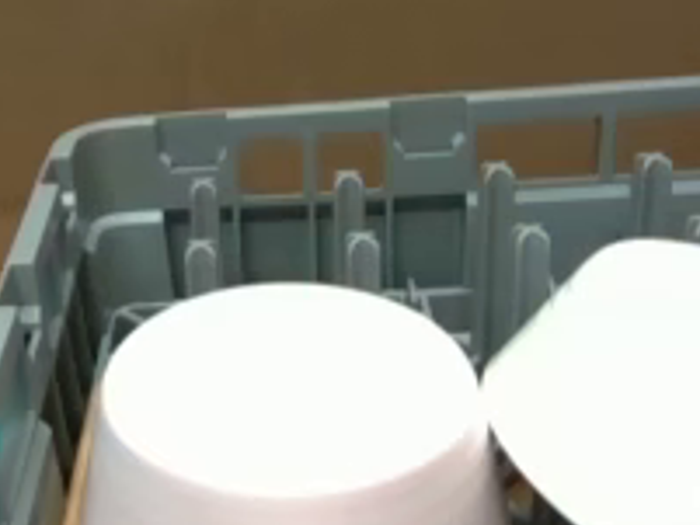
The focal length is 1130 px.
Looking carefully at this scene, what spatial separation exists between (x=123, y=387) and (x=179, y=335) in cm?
2.6

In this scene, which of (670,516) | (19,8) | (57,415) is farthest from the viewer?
(19,8)

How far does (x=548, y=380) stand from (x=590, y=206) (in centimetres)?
18.6

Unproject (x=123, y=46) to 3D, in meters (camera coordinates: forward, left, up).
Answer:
(0.593, 0.120, 0.115)

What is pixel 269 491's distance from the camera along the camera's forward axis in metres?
0.261

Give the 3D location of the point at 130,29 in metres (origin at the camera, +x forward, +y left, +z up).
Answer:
(0.587, 0.115, 0.123)

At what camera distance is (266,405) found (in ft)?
0.941

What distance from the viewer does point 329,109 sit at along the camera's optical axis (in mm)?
464

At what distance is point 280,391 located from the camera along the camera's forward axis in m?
0.291

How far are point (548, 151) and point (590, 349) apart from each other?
0.208 metres

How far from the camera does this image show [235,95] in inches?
23.69

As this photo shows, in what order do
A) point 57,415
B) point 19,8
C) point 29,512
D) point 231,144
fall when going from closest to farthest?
point 29,512 → point 57,415 → point 231,144 → point 19,8

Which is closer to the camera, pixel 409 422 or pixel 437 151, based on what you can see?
pixel 409 422

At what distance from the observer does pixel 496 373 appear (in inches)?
12.52

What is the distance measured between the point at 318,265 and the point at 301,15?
15.9cm

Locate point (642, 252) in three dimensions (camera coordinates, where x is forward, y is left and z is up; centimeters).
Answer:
(33.2, -7.4, 0.3)

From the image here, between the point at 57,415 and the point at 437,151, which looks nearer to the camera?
the point at 57,415

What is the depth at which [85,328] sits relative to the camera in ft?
1.387

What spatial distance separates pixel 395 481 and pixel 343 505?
14 millimetres

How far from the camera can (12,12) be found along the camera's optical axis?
58.7 cm

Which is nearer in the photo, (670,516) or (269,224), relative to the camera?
(670,516)

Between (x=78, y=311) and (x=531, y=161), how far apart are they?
197 millimetres

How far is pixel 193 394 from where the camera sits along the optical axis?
28.9 centimetres
